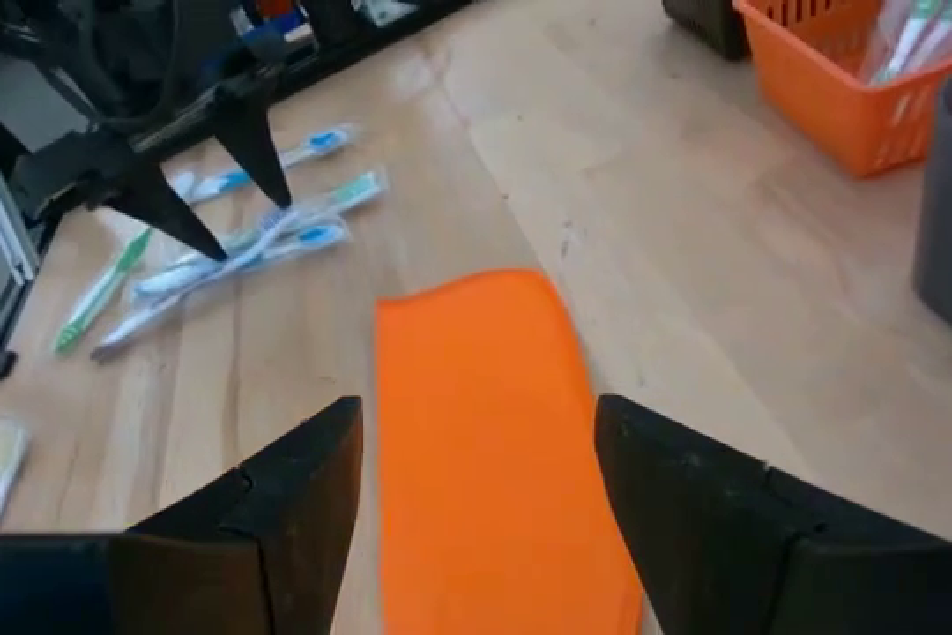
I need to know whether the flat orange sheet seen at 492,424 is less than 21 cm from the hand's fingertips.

yep

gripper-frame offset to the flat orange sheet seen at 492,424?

2.0 cm to the right / 7.5 cm down / 12.3 cm forward

